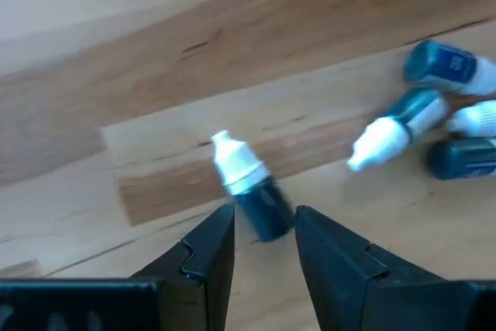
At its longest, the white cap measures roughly 1.1 inches.
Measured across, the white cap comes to 0.6 inches.
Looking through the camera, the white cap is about 4.8 inches away.
